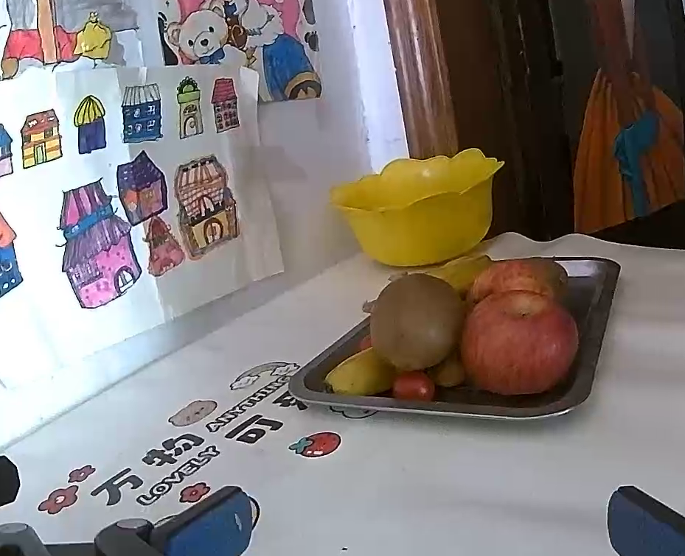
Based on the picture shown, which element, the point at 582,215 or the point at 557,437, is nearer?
the point at 557,437

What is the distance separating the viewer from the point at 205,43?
1.897 feet

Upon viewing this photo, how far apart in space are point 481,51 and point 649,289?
51.6cm

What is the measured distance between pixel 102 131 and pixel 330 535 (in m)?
0.422

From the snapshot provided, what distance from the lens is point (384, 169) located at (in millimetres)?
776

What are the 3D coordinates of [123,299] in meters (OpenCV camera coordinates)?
(-0.210, 0.014, 0.499)

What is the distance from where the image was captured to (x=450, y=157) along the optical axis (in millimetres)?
750

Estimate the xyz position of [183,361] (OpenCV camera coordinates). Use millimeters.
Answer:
(-155, 76, 515)

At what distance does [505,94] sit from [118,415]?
2.525 feet

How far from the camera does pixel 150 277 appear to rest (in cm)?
52.2

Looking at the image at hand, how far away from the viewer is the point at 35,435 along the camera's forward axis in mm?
413

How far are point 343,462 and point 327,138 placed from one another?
54.2cm

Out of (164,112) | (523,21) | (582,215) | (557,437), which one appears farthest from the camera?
(582,215)

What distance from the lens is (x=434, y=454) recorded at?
28.4 centimetres

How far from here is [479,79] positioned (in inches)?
31.47

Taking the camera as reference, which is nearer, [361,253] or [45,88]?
[45,88]

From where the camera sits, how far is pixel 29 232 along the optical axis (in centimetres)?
43.2

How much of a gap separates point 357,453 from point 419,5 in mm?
631

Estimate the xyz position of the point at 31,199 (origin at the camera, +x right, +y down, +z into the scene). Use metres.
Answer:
(-0.277, -0.078, 0.431)

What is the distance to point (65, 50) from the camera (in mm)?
445

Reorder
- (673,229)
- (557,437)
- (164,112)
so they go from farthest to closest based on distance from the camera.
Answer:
(673,229), (164,112), (557,437)

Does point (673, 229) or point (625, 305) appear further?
point (673, 229)

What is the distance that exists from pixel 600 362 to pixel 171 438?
0.302m
